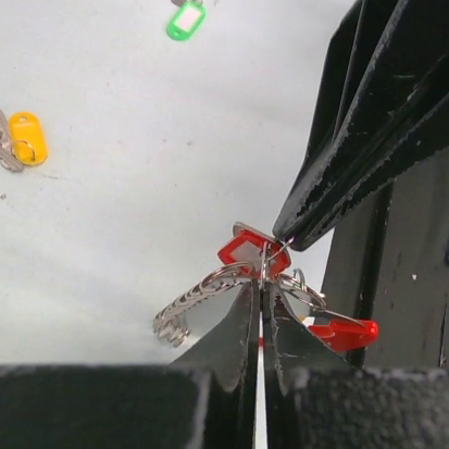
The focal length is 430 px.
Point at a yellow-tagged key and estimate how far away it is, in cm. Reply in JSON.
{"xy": [24, 124], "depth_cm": 32.6}
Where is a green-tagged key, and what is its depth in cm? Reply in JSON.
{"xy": [186, 21], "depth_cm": 39.6}
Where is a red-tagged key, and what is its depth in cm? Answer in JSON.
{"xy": [343, 335], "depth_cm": 19.5}
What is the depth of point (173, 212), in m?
0.330
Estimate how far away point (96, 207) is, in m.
0.320
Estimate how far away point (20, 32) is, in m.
0.360
